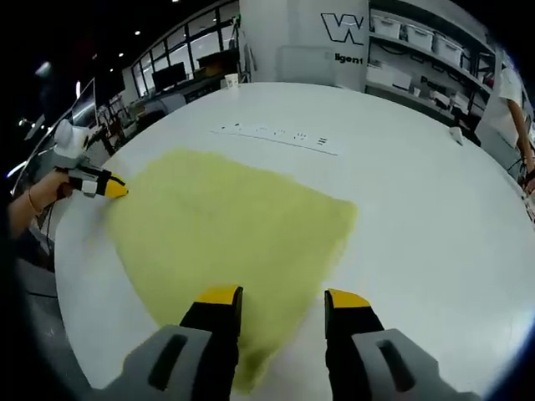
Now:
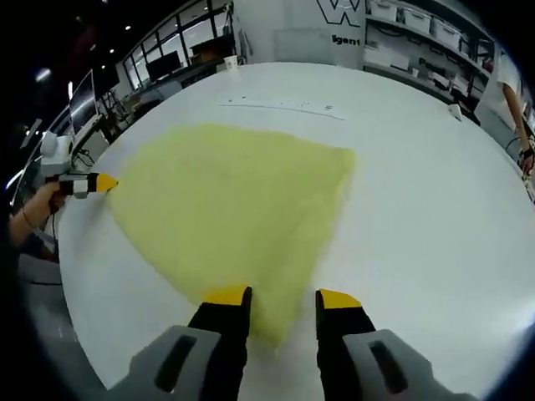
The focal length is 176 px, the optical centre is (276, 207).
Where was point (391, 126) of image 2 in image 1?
[389, 162]
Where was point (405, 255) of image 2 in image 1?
[383, 317]
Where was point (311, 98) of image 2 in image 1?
[306, 128]
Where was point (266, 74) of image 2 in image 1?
[264, 97]
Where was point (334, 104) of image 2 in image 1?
[330, 136]
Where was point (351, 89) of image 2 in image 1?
[350, 117]
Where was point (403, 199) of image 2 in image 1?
[391, 254]
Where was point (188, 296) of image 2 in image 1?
hidden
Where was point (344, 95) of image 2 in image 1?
[342, 124]
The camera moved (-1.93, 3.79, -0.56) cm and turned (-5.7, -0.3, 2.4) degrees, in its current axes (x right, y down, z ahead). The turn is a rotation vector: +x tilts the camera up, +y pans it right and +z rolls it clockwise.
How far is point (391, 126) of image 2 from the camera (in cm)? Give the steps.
Same point in image 1: (389, 162)
Lens distortion: too large to triangulate
Estimated depth ≈ 24.4 cm
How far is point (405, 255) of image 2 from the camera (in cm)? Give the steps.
Same point in image 1: (383, 317)
Lens distortion: too large to triangulate
Estimated depth ≈ 12.5 cm
